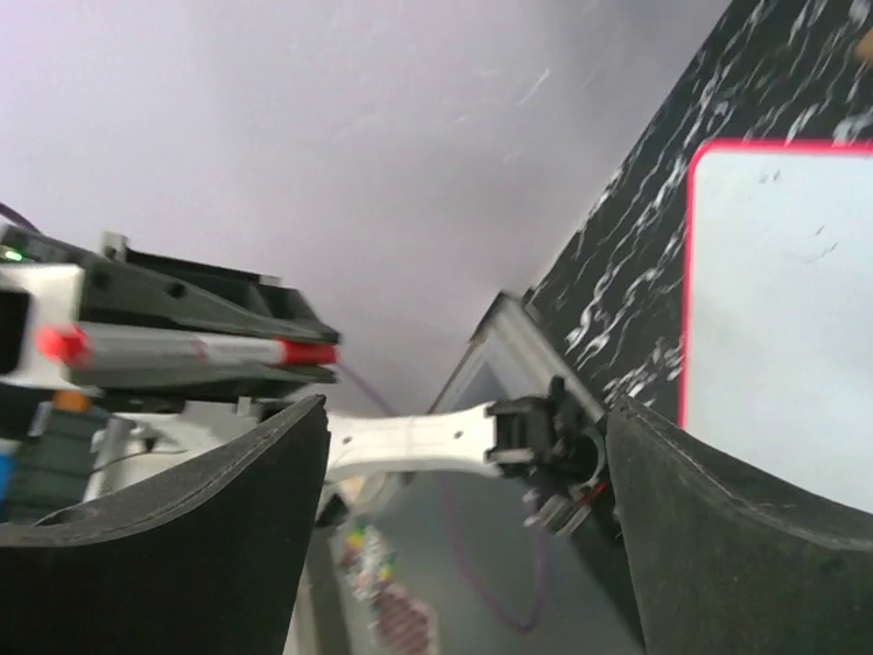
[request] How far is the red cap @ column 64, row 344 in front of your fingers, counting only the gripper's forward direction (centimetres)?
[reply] about 8.1 centimeters
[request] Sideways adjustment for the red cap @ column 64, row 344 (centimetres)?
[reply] 16.9 centimeters left
